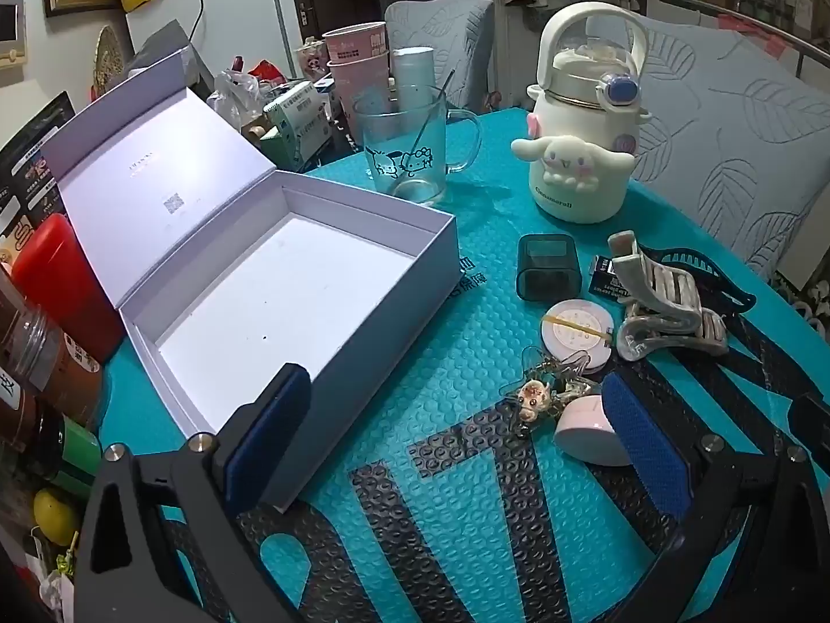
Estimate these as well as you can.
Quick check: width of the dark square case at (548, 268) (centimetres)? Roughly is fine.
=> That'd be about 4 centimetres.
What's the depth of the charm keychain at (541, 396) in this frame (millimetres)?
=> 172 millimetres or so.
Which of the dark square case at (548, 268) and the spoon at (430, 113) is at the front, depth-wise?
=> The dark square case is nearer.
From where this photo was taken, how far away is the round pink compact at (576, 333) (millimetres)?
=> Roughly 221 millimetres.
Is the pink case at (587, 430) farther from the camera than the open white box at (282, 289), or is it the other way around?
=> The open white box, I'd say.
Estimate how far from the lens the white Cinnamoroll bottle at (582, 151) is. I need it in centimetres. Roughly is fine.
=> Around 24 centimetres.
